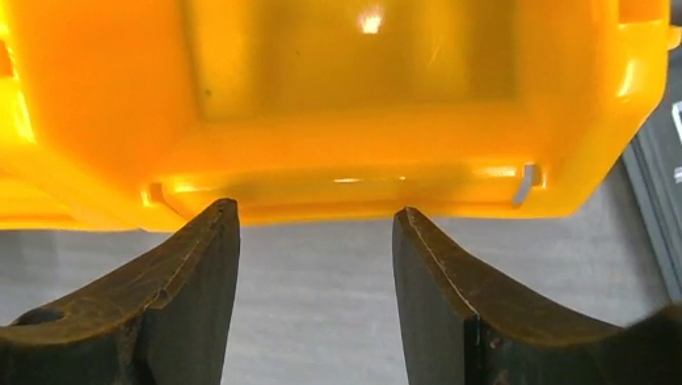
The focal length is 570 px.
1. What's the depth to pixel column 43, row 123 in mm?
109 mm
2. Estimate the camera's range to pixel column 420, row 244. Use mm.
113 mm
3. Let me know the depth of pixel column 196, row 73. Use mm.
171 mm
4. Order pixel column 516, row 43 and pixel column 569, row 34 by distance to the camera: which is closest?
pixel column 569, row 34
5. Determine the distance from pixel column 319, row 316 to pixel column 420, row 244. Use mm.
102 mm
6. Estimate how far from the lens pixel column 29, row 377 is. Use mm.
47 mm
